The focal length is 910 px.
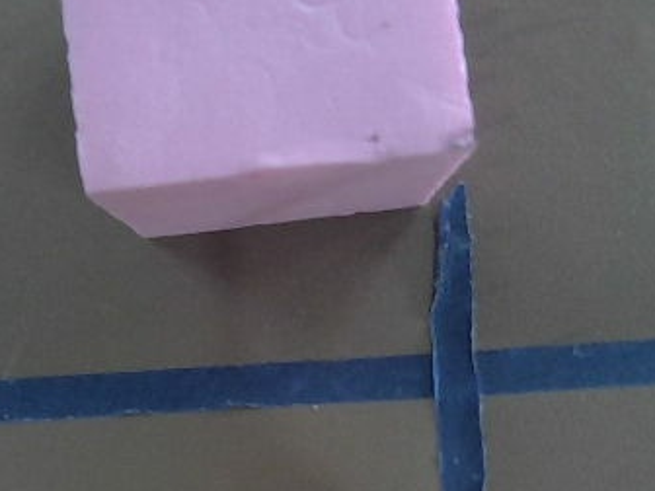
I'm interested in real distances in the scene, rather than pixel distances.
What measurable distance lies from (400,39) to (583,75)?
0.251 feet

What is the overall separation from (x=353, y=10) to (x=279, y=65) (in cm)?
1.4

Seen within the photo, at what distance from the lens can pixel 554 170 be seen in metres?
0.21

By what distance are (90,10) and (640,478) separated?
147 mm

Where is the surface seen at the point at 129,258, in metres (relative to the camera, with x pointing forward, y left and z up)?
(0.200, 0.044, -0.003)

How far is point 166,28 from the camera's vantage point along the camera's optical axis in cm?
14.6

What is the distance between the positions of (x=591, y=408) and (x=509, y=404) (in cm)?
1.7

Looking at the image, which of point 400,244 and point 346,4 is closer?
point 346,4

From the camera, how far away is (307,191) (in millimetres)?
166

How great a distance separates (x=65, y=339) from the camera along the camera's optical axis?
197 mm

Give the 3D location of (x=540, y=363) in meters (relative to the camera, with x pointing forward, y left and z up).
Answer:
(0.201, -0.046, -0.026)

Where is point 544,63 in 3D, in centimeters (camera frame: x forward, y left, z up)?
(21.0, -4.7, 4.0)

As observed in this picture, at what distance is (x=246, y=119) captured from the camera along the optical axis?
14.5 centimetres

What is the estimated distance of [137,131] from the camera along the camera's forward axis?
0.14 metres

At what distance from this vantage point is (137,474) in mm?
194

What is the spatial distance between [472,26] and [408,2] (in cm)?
6.5

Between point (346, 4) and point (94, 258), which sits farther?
point (94, 258)

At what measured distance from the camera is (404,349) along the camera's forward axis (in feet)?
0.66

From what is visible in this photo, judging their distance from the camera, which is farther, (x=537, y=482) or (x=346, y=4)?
(x=537, y=482)

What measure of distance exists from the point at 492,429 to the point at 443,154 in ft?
0.25

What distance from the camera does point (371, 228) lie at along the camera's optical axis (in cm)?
20.3
